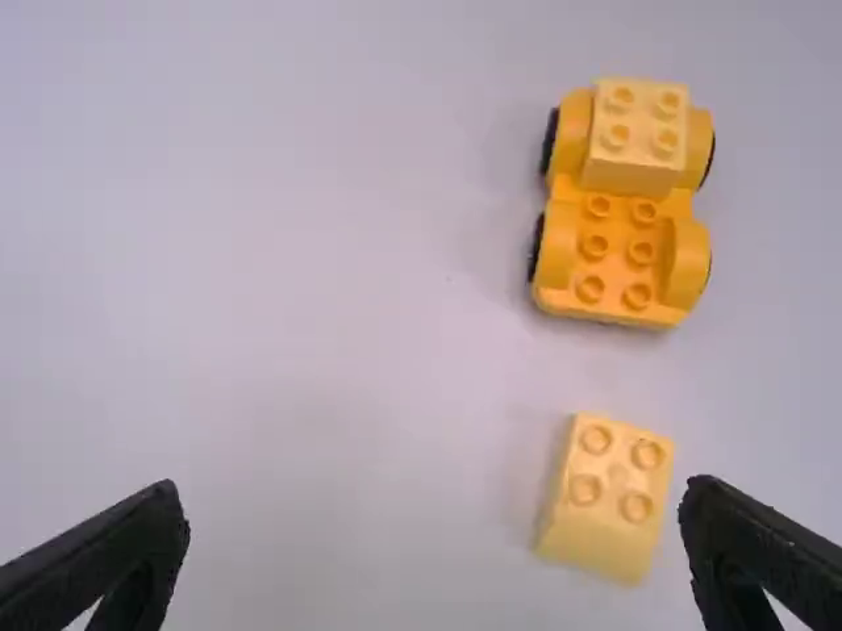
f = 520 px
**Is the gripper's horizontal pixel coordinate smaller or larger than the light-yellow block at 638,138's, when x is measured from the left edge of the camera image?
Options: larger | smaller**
smaller

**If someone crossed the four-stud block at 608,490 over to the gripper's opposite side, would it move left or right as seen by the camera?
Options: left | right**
left

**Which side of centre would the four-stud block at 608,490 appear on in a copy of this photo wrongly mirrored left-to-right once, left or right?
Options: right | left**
left

